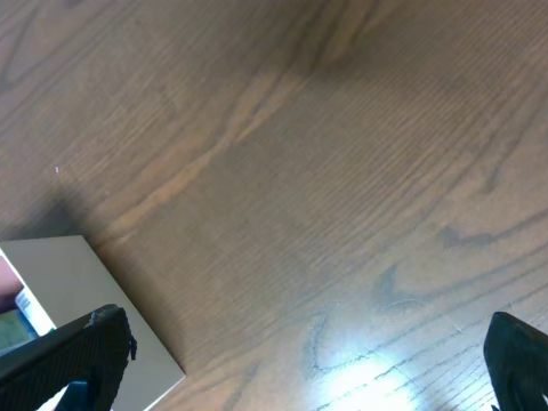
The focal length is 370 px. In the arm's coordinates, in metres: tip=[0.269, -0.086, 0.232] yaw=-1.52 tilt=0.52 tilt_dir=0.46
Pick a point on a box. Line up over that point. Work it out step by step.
Box: pixel (43, 274)
Spot straight below the gripper: (364, 255)
Error right in the image ≈ -0.273 m
Error up in the image ≈ -0.018 m
Image right, in the arm's axes = (cos(yaw), sin(yaw)) = (cos(-1.52), sin(-1.52)) = (0.051, -0.999)
Image up, in the arm's axes = (-sin(yaw), cos(yaw)) = (0.999, 0.051)
Move = error right × image right + error up × image up = -0.273 × (0.051, -0.999) + (-0.018) × (0.999, 0.051) = (-0.032, 0.272) m
Target = tip + move = (0.269, -0.086) + (-0.032, 0.272) = (0.237, 0.186) m
Distance to move = √((-0.032)² + 0.272²) = 0.274 m
Lined up to begin with (within 0.02 m)? 0.274 ≥ 0.02, so no
